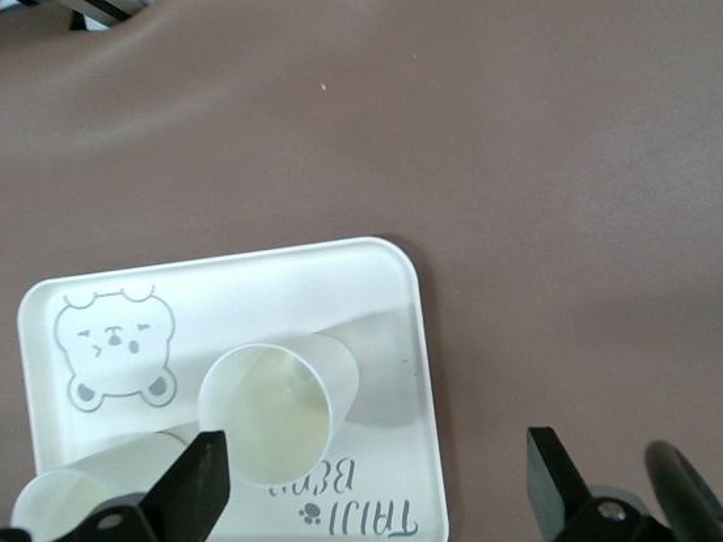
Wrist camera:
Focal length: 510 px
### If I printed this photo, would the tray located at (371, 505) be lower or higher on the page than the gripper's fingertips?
lower

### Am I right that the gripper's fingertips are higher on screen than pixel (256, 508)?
yes

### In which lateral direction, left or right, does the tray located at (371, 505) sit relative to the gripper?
left

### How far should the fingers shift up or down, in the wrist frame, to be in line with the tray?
down by 130 millimetres

